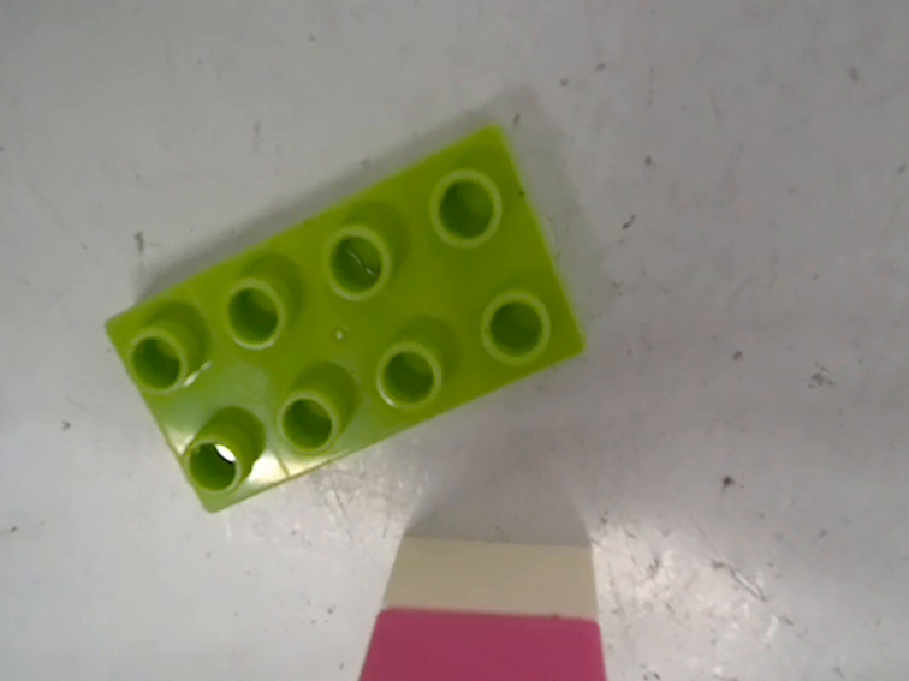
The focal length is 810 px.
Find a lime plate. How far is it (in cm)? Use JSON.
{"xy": [346, 317], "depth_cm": 11.3}
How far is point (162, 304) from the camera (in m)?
0.114
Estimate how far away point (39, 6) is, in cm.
11.3
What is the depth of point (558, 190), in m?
0.115
